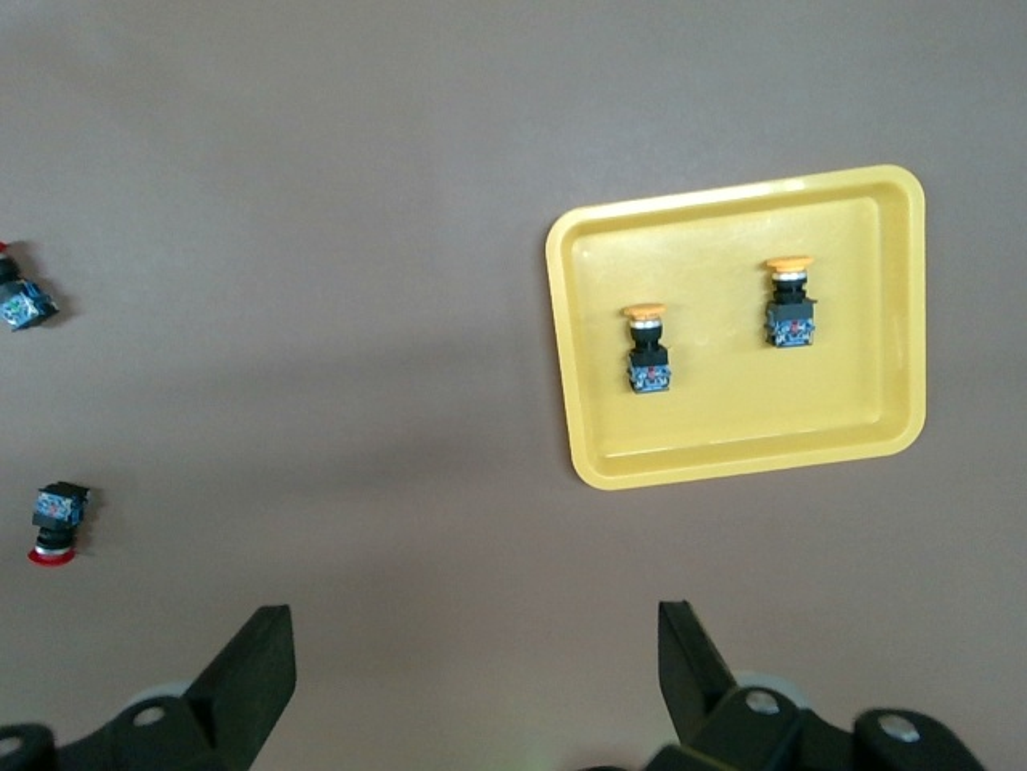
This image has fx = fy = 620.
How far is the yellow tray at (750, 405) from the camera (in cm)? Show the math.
True size ≈ 33.4 cm
Edge pixels: (558, 352), (922, 305)
Apparent size = √((922 - 558)² + (352 - 305)²) = 367 px
Distance = focal length × true size / apparent size = 620 × 33.4 / 367 = 56.4 cm
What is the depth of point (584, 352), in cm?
59.7
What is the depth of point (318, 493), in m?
0.633
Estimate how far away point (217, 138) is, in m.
0.564
